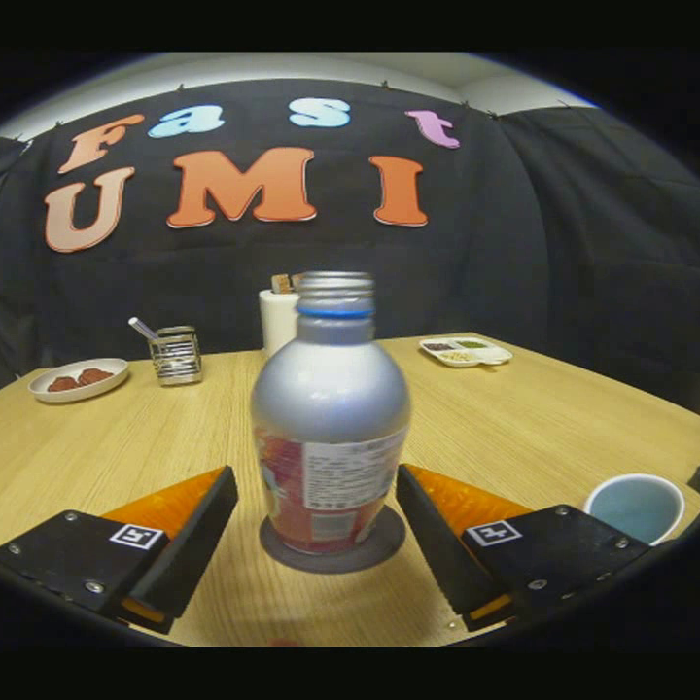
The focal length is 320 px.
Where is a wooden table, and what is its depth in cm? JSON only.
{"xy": [65, 457], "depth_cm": 24.9}
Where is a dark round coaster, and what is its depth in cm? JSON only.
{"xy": [332, 563], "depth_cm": 14.5}
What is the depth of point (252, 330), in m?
0.716
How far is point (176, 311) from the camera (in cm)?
68.0
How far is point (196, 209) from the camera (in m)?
0.601
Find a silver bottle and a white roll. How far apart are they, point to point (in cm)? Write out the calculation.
Silver bottle: at (330, 418), depth ≈ 10.7 cm
White roll: at (278, 319), depth ≈ 47.2 cm
Gap in the image plane ≈ 10.9 cm
Depth gap = 47.2 − 10.7 = 36.5 cm
Total distance = √(gap in the image plane² + depth gap²) = √(10.9² + 36.5²) = 38.1 cm
